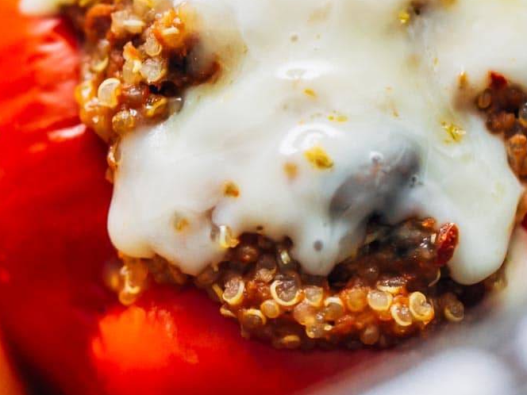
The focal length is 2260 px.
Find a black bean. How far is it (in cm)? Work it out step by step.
Pixel: (375, 185)
Endpoints: (336, 216), (417, 152)
Apparent size = √((417 - 336)² + (216 - 152)²) = 103 px
Physical size ≈ 1.2 cm
Depth = focal length × physical size / apparent size = 2260 × 1.2 / 103 = 26.3 cm
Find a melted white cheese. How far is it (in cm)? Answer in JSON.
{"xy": [343, 12], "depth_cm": 26.7}
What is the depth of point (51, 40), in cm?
28.7
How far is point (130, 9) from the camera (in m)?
0.277
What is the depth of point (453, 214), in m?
0.263
